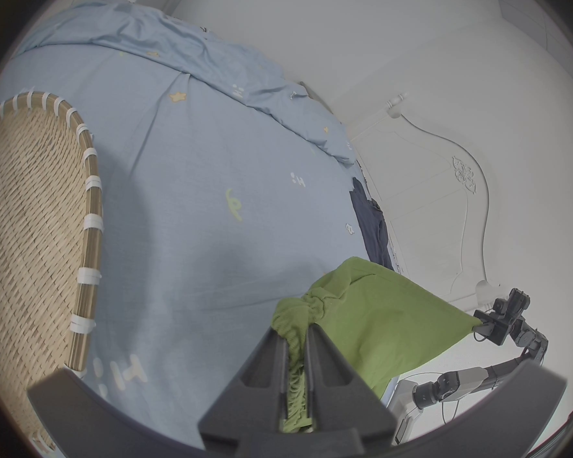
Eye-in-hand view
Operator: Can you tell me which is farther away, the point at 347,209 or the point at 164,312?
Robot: It's the point at 347,209.
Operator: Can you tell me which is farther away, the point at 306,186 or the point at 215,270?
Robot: It's the point at 306,186.
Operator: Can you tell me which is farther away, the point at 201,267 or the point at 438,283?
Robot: It's the point at 438,283.
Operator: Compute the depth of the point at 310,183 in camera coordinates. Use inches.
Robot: Depth: 17 inches.
